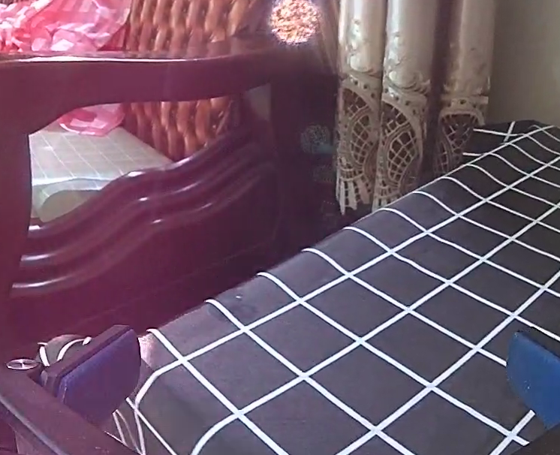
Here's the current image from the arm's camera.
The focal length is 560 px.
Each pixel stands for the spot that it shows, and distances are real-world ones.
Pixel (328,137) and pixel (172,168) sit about 20.6 centimetres from each other.
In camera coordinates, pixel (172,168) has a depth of 68.0 centimetres.
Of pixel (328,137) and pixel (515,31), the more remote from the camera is pixel (328,137).
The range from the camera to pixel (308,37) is 65.7 centimetres.
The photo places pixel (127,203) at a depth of 64.3 centimetres.
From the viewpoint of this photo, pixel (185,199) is 67.2 centimetres away.
